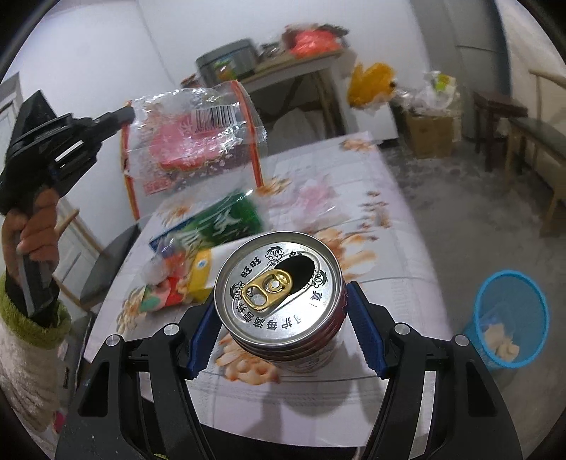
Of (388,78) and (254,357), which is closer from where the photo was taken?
(254,357)

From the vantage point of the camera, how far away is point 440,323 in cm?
16.3

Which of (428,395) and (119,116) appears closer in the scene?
(428,395)

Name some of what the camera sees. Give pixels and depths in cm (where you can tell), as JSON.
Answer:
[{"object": "table", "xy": [354, 212], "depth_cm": 29.6}, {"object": "yellow box", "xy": [200, 276], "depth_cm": 25.5}, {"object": "opened can", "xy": [279, 294], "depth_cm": 9.1}, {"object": "green wrapper", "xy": [226, 223], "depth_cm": 31.2}, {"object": "blue bin", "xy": [509, 311]}, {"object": "clear snack bag", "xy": [191, 142]}]

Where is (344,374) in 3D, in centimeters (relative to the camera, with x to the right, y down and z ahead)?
(4.6, 12.0, 15.1)

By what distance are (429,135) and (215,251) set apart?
139.2cm

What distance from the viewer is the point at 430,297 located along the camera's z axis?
0.599 ft

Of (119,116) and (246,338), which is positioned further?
(119,116)

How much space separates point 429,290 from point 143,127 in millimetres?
330

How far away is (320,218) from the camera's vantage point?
314 mm

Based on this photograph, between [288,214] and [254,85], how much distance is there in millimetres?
623

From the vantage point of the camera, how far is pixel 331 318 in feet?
0.28

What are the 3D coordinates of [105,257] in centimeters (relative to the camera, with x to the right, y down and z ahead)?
(-87.2, 12.2, 75.8)

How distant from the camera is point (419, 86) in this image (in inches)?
55.49

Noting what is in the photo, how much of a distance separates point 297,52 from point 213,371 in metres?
1.03

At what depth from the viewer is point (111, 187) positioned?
1220 mm

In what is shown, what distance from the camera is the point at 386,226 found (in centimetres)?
25.8

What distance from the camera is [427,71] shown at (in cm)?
128.2
